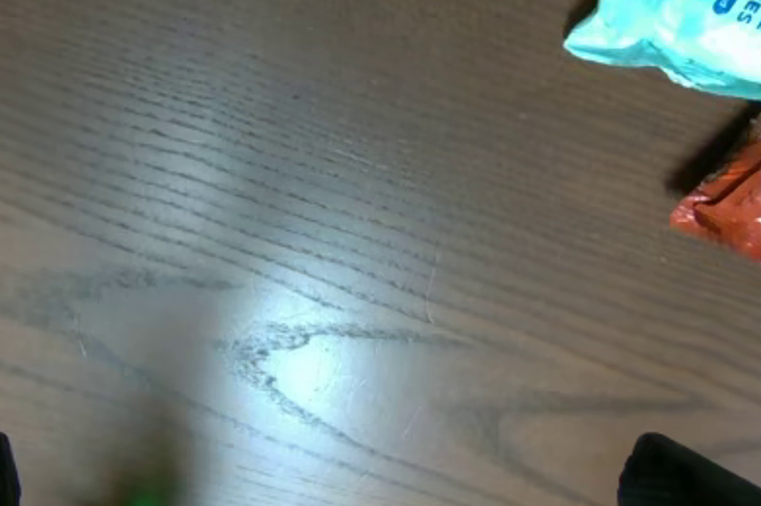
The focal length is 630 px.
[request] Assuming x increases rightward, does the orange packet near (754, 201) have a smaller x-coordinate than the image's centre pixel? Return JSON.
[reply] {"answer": "no"}
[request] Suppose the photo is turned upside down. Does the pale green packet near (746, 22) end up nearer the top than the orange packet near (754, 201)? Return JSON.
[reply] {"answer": "no"}
